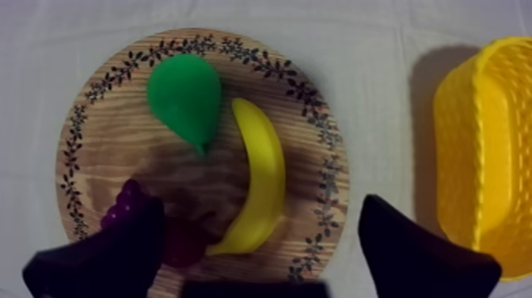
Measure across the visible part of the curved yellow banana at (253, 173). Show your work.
Actual span ≈ 12.5 cm
Edge pixels: (240, 253), (264, 114)
Span in the image = sqrt((264 - 240)^2 + (253 - 114)^2) = 141 px
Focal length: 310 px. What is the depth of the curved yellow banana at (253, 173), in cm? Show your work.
Distance from the camera = focal length * actual span / span in the image = 310 * 12.5 / 141 = 27.5 cm
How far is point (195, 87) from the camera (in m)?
0.233
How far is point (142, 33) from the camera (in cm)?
27.9
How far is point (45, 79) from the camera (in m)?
0.272
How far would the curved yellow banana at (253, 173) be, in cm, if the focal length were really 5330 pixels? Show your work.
Distance from the camera = focal length * actual span / span in the image = 5330 * 12.5 / 141 = 472.5 cm
